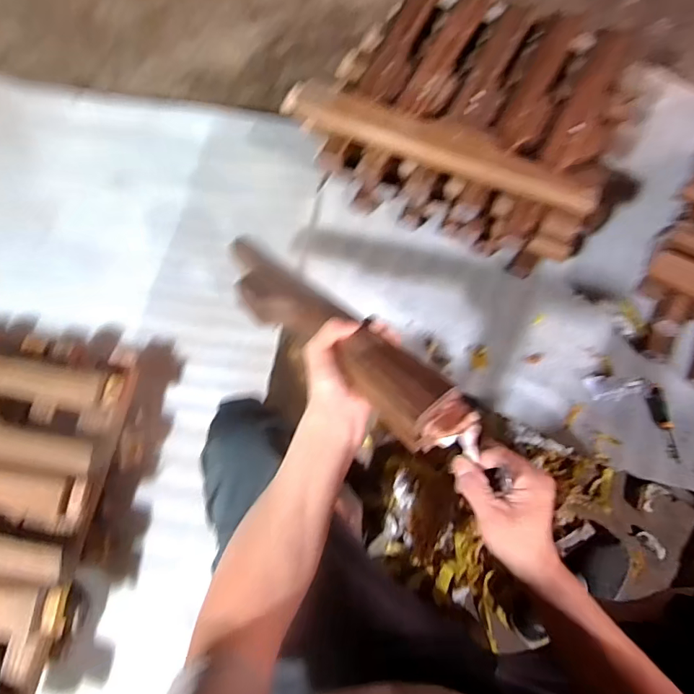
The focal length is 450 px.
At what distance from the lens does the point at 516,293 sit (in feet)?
2.956

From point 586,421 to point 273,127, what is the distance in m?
0.937

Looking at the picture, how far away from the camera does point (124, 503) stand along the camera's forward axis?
2.533 ft

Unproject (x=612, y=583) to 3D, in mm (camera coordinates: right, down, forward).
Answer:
(512, 457, 861)

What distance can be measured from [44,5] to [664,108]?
1.913 metres

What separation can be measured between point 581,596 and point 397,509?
51.7cm

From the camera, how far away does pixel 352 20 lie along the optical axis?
1.516 meters

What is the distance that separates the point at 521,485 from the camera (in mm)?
398

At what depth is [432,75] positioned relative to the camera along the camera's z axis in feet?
2.785

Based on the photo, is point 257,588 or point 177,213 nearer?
point 257,588

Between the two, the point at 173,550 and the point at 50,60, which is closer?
the point at 173,550

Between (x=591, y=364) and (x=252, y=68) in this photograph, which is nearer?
(x=591, y=364)

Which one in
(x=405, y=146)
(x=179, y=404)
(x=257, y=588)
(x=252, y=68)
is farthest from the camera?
(x=252, y=68)

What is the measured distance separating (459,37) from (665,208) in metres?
0.575

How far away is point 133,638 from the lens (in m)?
0.727

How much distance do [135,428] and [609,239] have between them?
1108 millimetres

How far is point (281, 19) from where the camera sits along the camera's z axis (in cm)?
147.8

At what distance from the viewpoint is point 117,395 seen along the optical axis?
0.775m

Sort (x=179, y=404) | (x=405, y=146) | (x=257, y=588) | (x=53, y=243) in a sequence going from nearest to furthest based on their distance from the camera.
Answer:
(x=257, y=588) → (x=405, y=146) → (x=179, y=404) → (x=53, y=243)

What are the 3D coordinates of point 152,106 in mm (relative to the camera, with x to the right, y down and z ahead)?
(-487, -602, 1114)

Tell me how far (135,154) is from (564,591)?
1199 mm

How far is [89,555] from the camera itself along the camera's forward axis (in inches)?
29.17

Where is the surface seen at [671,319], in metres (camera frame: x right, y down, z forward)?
(0.569, -0.049, 0.781)
